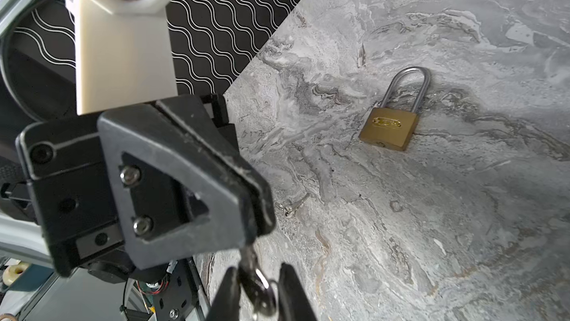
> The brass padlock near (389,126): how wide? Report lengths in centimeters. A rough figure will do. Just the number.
5
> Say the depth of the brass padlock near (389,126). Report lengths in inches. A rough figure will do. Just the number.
13
